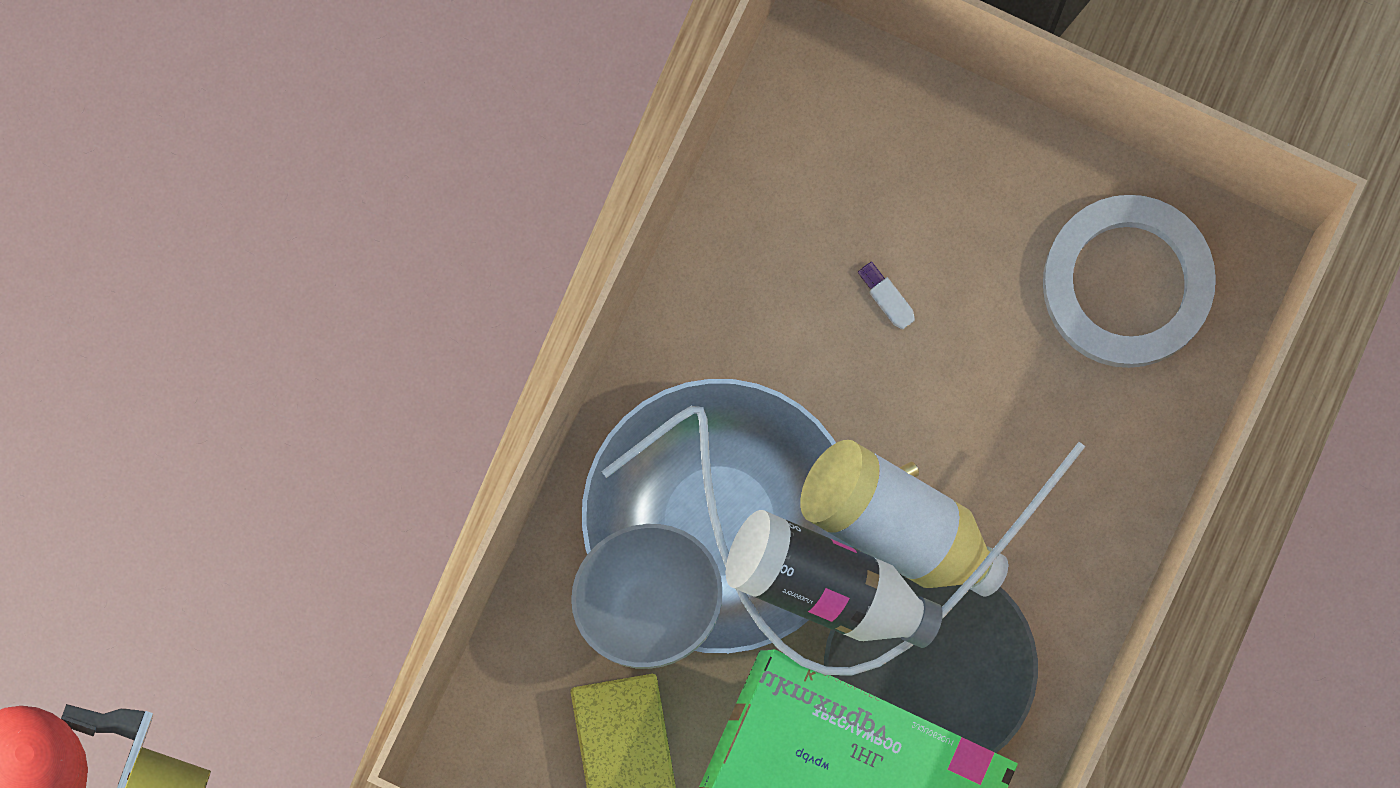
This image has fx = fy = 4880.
<question>Between pixel [135, 495] and pixel [963, 355], which is at greater depth?</question>
<answer>Pixel [135, 495]</answer>
<question>Between the bottle seen at [897, 519] and pixel [1283, 574], which is at greater depth?</question>
<answer>Pixel [1283, 574]</answer>
<question>Is the camera more than 5 m away from pixel [1326, 219]?</question>
<answer>No</answer>
<question>How far is the bowl seen at [647, 596] from me, looking through this camera?</question>
<answer>3.17 m</answer>
<question>dist the bottle seen at [897, 519] to pixel [135, 495]?</question>
<answer>1.13 m</answer>
<question>Estimate how far from the lens pixel [889, 534] is.</question>
<answer>3.10 m</answer>
<question>7 m: is pixel [1051, 390] farther than that from the camera?</question>
<answer>No</answer>
